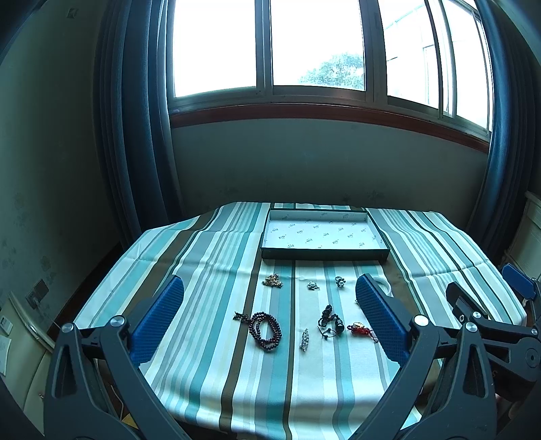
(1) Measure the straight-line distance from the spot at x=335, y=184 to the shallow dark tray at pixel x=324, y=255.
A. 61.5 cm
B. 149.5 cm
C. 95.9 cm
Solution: A
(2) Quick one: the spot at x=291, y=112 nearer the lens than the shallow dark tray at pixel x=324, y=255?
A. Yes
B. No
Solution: B
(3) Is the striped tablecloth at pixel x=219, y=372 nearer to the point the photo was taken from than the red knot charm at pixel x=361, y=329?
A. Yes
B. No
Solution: A
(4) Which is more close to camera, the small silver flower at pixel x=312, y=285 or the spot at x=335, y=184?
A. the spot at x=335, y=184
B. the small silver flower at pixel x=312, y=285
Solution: B
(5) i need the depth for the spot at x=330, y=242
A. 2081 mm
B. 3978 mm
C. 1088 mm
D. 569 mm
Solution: D
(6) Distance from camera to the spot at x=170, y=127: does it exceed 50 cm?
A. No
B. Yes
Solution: B
